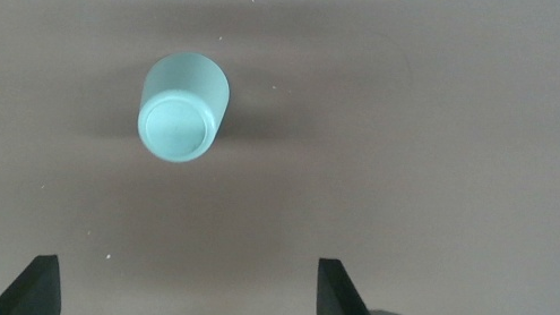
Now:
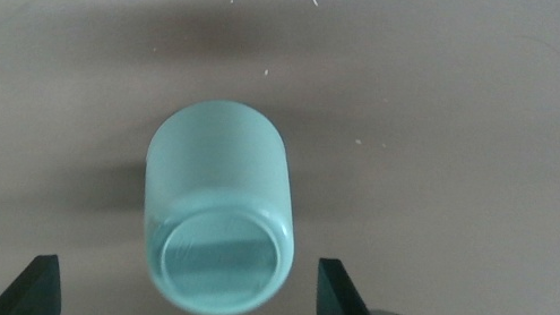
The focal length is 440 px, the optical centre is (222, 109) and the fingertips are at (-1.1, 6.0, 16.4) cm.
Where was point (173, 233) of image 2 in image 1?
[153, 111]
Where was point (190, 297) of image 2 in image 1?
[158, 147]
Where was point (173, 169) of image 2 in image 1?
[157, 83]
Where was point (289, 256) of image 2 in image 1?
[212, 132]
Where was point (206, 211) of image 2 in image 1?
[170, 101]
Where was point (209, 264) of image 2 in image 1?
[170, 131]
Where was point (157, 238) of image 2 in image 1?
[144, 113]
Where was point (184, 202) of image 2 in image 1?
[159, 96]
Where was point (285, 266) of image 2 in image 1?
[210, 137]
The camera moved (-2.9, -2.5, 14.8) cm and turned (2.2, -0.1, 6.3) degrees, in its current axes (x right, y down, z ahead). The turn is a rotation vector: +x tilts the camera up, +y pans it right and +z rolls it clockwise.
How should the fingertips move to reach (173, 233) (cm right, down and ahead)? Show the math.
Same point in image 1: (153, 111)
Lens distortion: small
Corrected for the turn = (153, 111) rotated by (-2.2, 0.1, -6.3) degrees = (155, 135)
Shift in y = 135 - 233 = -98 px
Pixels from centre = 135 - 109 = 26 px
Depth = (focal length · move down - pixels from centre · move ahead) / shift = (440 · (-2.5) - 26 · 14.8) / (-98) = (-1100 - 384.8) / (-98) = -1484.8 / (-98) = 15.2 cm
Right of the camera = (x - centre x) · depth / focal length = (173 - 222) · 15.2 / 440 = -1.7 cm
Down from the camera = (y - centre y) · depth / focal length = (233 - 109) · 15.2 / 440 = 4.3 cm
Offset = (right, down, depth) - fingertips = (-1.7, 4.3, 15.2) - (-1.1, 6.0, 16.4) = (-0.6, -1.7, -1.2) cm
Between the fingers? no
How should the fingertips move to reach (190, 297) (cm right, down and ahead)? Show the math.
Same point in image 1: (158, 147)
Lens distortion: small
Corrected for the turn = (158, 147) rotated by (-2.2, 0.1, -6.3) degrees = (164, 171)
Shift in y = 171 - 297 = -126 px
Pixels from centre = 171 - 109 = 62 px
Depth = (focal length · move down - pixels from centre · move ahead) / shift = (440 · (-2.5) - 62 · 14.8) / (-126) = (-1100 - 917.6) / (-126) = -2017.6 / (-126) = 16.0 cm
Right of the camera = (x - centre x) · depth / focal length = (190 - 222) · 16.0 / 440 = -1.2 cm
Down from the camera = (y - centre y) · depth / focal length = (297 - 109) · 16.0 / 440 = 6.8 cm
Offset = (right, down, depth) - fingertips = (-1.2, 6.8, 16.0) - (-1.1, 6.0, 16.4) = (-0.1, 0.8, -0.4) cm
Between the fingers? yes
